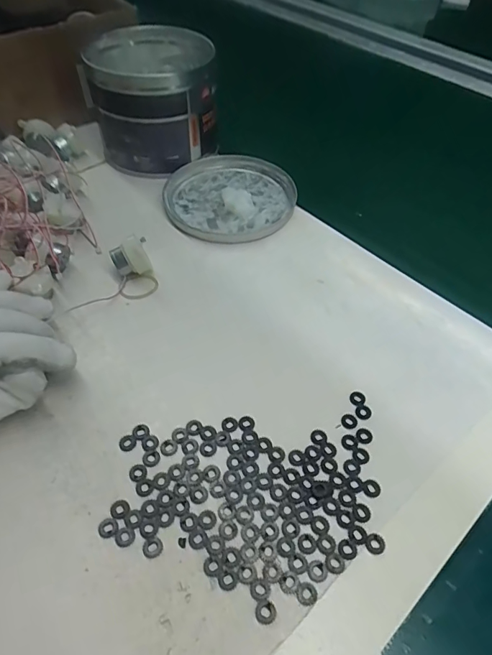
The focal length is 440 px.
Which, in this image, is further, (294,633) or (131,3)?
(131,3)

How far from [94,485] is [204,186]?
1.048 ft

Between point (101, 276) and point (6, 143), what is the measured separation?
0.624ft

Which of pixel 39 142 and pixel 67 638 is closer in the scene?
pixel 67 638

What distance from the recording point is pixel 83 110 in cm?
51.4

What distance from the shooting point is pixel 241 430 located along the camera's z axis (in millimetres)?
288

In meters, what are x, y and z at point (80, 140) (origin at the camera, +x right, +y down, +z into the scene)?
(-0.177, -0.200, 0.469)

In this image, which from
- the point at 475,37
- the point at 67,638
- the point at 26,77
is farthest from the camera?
the point at 475,37

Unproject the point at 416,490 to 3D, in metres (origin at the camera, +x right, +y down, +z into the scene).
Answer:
(0.103, 0.098, 0.266)

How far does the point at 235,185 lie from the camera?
0.461 meters

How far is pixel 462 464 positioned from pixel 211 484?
15.8cm

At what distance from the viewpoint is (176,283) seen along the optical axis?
1.214 ft

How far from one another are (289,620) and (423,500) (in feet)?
0.338

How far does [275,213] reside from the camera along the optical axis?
0.437 meters

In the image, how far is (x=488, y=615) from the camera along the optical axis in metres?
0.227

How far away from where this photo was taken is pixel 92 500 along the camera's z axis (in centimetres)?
25.7

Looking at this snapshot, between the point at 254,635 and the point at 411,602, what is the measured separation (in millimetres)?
83

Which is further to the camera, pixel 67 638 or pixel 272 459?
pixel 272 459

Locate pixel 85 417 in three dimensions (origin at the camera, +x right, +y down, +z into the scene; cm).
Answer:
(-10.6, 6.0, 29.1)

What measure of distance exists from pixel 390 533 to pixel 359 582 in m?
0.032

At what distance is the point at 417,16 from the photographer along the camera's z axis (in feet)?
3.188

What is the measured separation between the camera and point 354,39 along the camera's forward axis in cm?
76.4

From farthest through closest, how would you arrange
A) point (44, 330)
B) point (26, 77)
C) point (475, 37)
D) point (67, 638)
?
point (475, 37) → point (26, 77) → point (44, 330) → point (67, 638)
